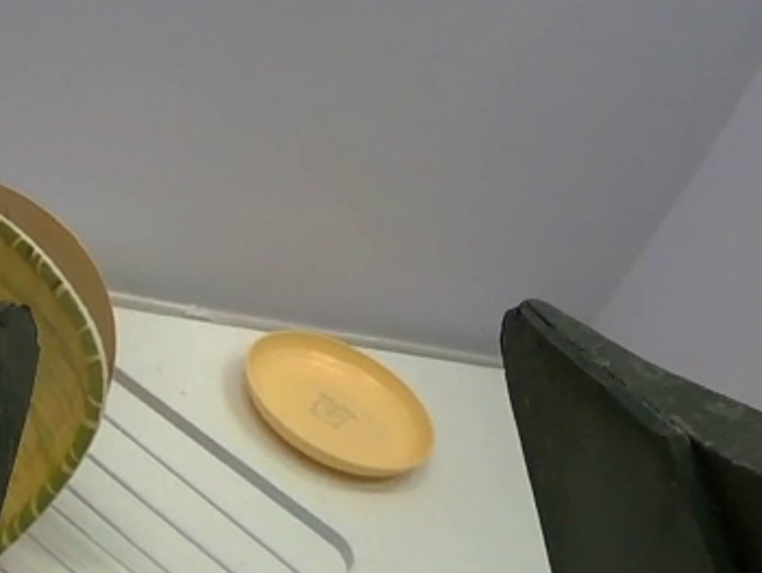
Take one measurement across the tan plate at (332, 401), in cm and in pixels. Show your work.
Actual size ≈ 19.8 cm
Edges: (248, 352), (426, 458)
Apparent size = √((426 − 248)² + (458 − 352)²) = 207 px
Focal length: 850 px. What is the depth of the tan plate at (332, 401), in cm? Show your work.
Depth = focal length × actual size / apparent size = 850 × 19.8 / 207 = 81.3 cm
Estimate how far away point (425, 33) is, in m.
0.834
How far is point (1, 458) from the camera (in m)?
0.133
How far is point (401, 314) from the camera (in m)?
1.029
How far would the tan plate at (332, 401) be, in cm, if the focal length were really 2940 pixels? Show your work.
Depth = focal length × actual size / apparent size = 2940 × 19.8 / 207 = 281.2 cm
